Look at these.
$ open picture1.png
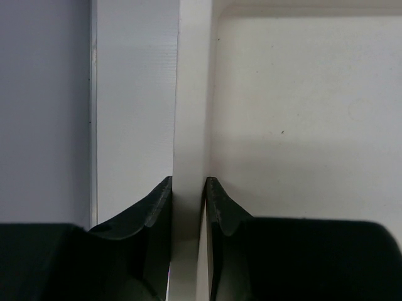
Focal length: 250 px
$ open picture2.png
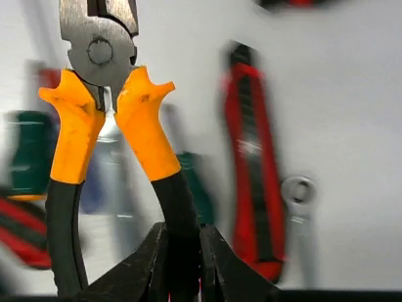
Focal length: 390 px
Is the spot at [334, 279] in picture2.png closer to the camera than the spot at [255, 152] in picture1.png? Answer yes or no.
no

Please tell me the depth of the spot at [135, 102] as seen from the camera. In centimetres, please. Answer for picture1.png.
39.2 cm

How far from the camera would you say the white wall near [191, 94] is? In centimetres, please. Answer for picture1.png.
11.4 cm

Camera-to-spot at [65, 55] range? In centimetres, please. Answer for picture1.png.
36.6 cm

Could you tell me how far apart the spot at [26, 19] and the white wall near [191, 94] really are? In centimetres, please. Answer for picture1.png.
30.4 cm

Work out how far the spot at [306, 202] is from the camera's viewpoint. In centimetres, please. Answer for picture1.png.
14.9 cm

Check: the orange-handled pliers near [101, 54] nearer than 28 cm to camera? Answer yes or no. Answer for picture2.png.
yes

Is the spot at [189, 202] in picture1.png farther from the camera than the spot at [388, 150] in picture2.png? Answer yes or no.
no

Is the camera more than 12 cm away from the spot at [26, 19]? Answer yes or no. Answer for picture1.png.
yes

